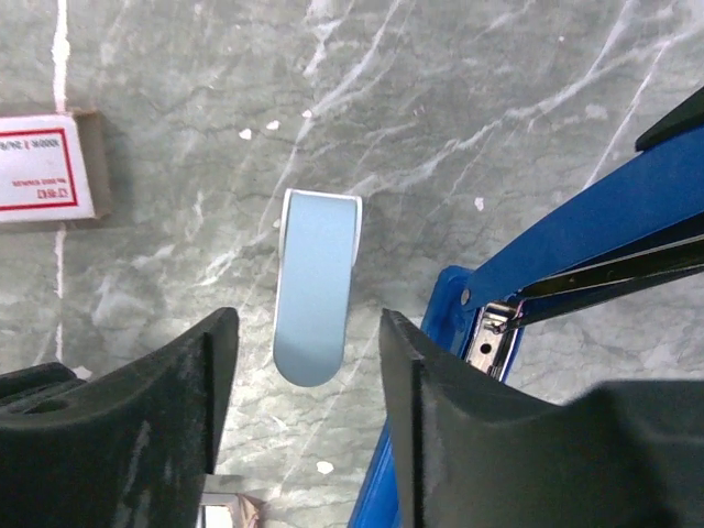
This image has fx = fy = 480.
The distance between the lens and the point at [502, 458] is 5.6cm.
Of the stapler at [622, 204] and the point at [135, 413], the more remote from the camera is the stapler at [622, 204].
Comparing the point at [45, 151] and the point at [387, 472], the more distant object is the point at [387, 472].
